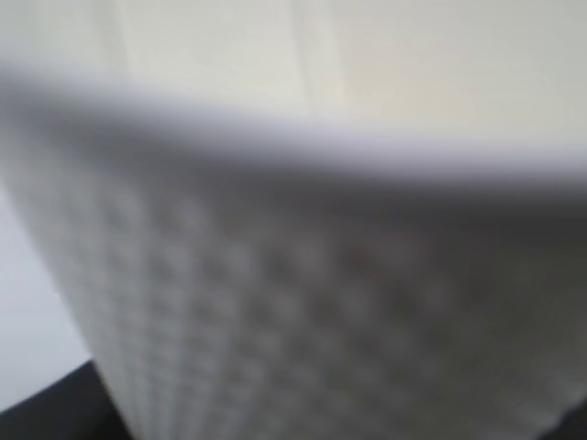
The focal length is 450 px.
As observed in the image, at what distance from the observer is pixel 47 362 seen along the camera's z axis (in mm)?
251

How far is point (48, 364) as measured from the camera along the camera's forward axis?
25.0 cm
